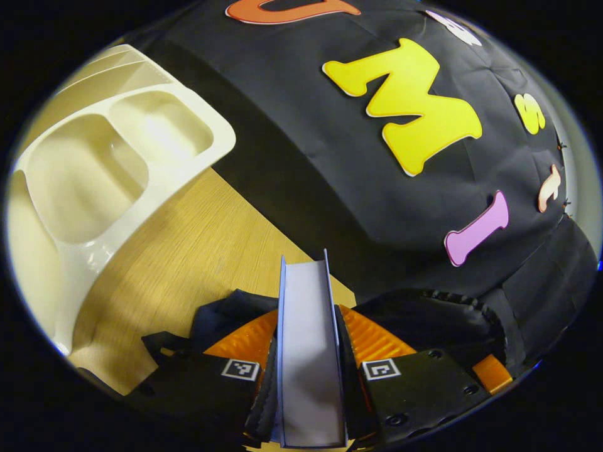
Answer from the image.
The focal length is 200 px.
What distance is the point at (360,370) from the camera at?
About 6.1 cm
What distance is the point at (199,303) from the camera at?
About 22.1 cm
What distance is the point at (256,106) from the camera at?
About 30.8 cm
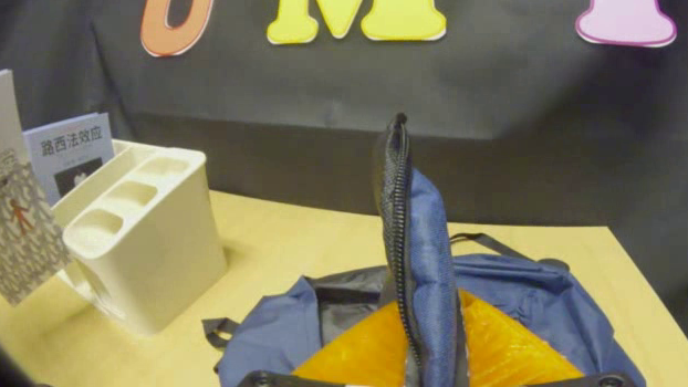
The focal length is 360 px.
What distance is the point at (433,146) from the camera at?
About 58.4 cm
What distance is the point at (133,136) from the camera at?
About 93.5 cm
What distance is the point at (365,135) from the camera at?
About 62.4 cm
